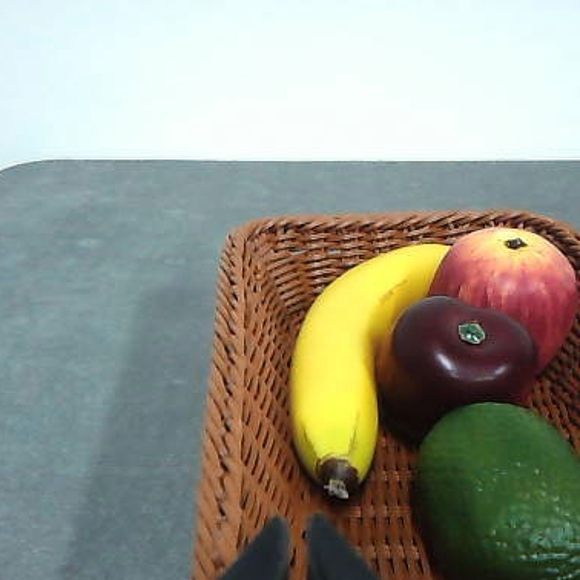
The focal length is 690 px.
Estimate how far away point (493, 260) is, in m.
0.320
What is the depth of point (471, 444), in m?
0.240
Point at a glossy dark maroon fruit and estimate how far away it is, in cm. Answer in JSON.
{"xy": [464, 352], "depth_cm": 27.0}
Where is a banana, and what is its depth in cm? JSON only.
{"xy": [341, 361], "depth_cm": 29.5}
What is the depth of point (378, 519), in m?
0.271
